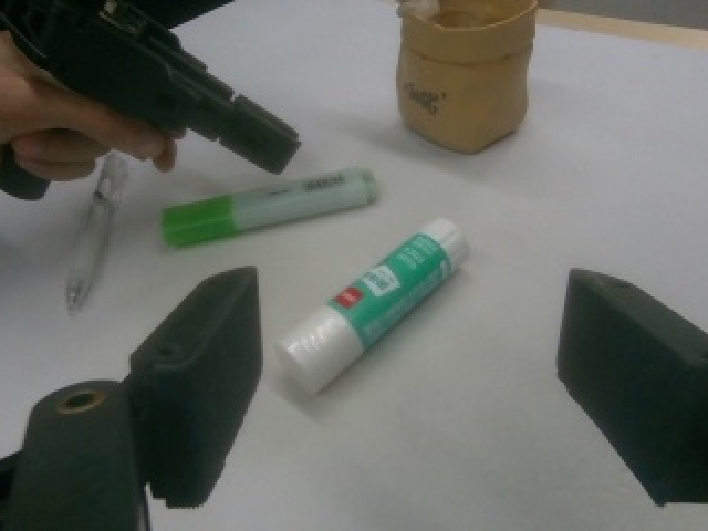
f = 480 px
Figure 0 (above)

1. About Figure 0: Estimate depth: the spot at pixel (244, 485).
0.173 m.
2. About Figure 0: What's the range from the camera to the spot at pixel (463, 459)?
0.169 m.
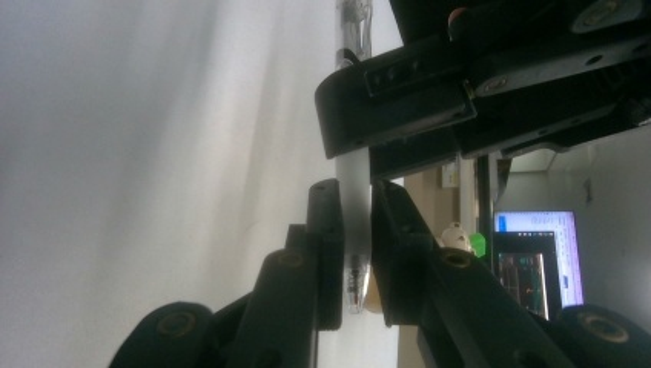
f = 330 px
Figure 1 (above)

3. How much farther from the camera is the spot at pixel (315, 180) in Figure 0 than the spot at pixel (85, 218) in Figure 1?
0.175 m.
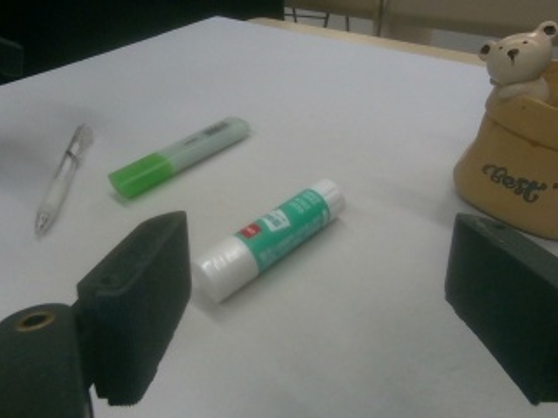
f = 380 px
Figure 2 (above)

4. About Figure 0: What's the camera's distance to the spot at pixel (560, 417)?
0.175 m.
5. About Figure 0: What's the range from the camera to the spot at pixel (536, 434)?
0.172 m.
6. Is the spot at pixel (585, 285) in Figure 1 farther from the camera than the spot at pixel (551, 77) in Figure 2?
Yep.
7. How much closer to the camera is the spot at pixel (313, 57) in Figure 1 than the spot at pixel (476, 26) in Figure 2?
1.195 m.
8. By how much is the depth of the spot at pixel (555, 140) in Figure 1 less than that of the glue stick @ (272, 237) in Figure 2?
0.078 m.
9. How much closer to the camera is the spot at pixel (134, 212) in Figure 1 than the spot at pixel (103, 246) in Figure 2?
0.120 m.
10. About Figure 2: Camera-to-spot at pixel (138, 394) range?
0.071 m.
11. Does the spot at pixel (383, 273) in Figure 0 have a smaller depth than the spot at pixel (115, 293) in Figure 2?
Nope.
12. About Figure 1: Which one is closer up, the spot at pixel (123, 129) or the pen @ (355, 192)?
The pen @ (355, 192).
